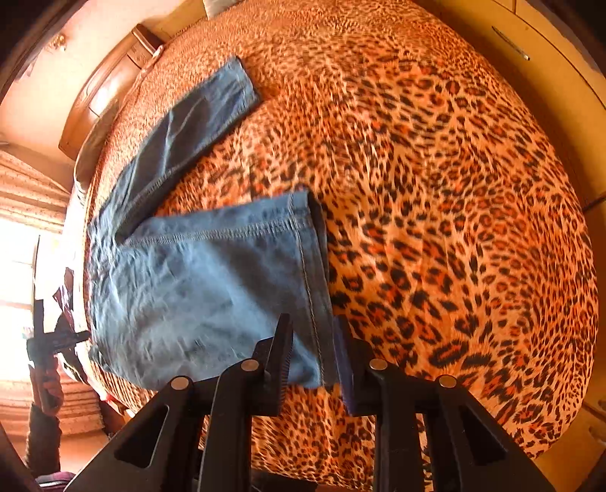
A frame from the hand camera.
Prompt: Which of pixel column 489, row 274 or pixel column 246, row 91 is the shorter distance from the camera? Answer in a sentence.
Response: Pixel column 489, row 274 is closer.

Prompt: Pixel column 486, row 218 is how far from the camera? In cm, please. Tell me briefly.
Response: Looks like 15.4 centimetres.

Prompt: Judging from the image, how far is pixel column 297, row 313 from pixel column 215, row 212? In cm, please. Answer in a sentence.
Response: It comes to 14.5 centimetres.

